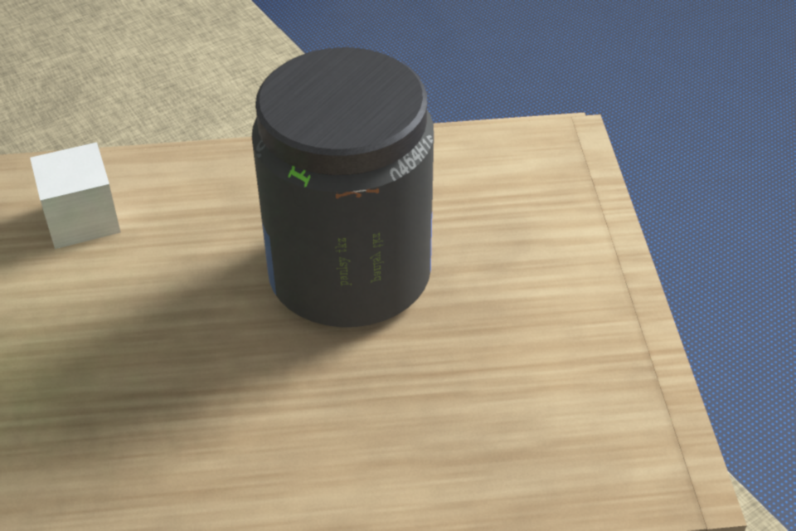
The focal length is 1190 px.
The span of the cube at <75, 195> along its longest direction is 5cm.
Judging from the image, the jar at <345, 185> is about 13cm long.
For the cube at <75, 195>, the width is 3cm.
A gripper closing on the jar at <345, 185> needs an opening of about 8cm.
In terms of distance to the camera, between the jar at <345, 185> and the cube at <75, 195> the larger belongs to the cube.
